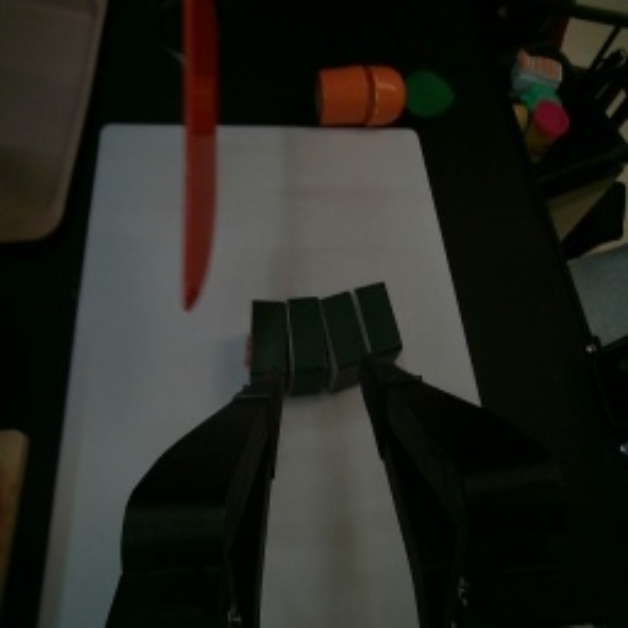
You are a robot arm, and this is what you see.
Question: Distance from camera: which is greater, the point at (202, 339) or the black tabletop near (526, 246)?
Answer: black tabletop near (526, 246)

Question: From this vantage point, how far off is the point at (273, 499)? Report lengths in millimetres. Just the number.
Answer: 221

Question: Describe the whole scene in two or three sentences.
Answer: A black two-fingered gripper reaches over a white board on a dark table, with its tips at a row of dark green pieces. A red knife extends over the board from the top, and an orange toy with a green end lies just beyond the far edge. Part of a pale tray shows at the upper left, and some colourful items are at the upper right.

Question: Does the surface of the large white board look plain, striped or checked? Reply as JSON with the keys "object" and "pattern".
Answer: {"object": "white board", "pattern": "plain"}

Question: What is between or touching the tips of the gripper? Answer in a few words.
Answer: A row of dark green blocks

